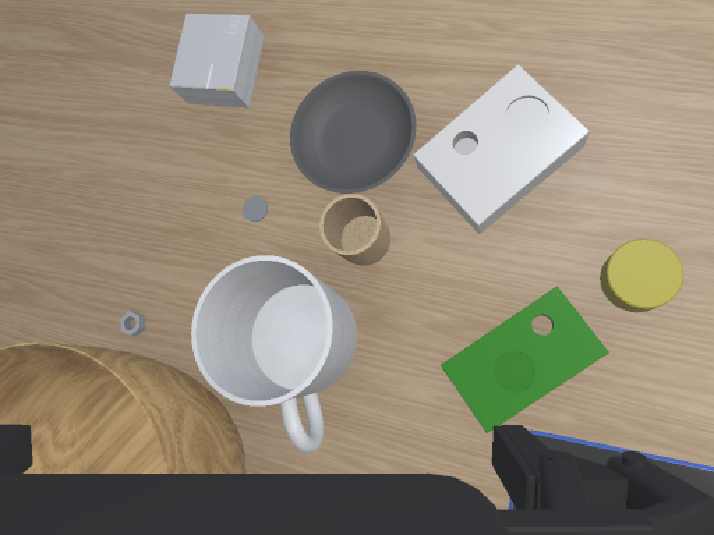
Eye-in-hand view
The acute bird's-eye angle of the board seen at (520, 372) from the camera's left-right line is 33 deg.
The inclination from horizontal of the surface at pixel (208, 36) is 0 deg.
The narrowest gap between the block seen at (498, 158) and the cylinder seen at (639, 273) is 6.5cm.
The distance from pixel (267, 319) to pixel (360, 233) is 9.1cm.
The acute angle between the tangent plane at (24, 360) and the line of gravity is 1 deg.
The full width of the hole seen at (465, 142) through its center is 1.7cm.
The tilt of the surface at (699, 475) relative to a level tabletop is 2 deg.
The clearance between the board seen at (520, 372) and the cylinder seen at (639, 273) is 2.1cm.
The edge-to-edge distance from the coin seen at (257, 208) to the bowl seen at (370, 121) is 3.9cm.
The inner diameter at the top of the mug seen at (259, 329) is 8.1cm.
